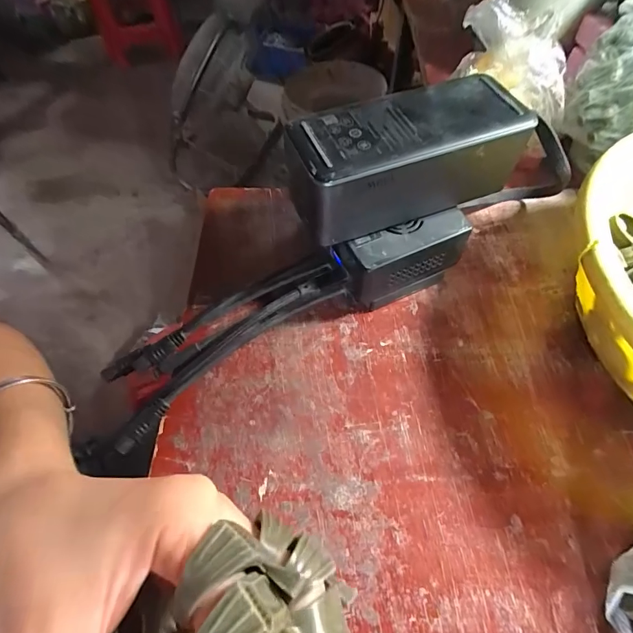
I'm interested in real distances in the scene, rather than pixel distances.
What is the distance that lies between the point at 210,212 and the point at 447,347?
0.674ft

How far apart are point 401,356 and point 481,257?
0.10 meters

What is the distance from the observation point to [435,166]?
0.680 feet

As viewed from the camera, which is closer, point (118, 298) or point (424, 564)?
point (424, 564)

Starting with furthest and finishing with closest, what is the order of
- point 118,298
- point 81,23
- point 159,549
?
1. point 81,23
2. point 118,298
3. point 159,549

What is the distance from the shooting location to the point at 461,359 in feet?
0.81

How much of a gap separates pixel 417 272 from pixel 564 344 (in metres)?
0.10

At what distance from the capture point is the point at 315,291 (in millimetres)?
246

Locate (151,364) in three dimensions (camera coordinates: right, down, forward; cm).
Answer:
(-9.9, 2.9, 23.8)

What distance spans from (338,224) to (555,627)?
21.7cm

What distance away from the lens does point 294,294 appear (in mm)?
243

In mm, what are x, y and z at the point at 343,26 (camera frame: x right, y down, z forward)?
(97, -1050, 1440)

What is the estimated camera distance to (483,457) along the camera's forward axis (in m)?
0.22

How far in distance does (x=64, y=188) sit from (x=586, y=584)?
5.756 ft

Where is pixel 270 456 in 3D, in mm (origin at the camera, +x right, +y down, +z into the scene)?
(-25, 77, 218)

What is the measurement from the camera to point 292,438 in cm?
22.4

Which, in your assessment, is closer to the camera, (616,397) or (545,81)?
(616,397)

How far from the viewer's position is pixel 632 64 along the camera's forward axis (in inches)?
11.07

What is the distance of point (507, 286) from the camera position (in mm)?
277

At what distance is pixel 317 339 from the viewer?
0.26m

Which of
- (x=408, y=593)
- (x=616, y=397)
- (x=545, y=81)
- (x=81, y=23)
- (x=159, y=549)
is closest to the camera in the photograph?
(x=159, y=549)

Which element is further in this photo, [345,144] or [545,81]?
[545,81]

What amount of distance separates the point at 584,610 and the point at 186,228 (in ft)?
4.09
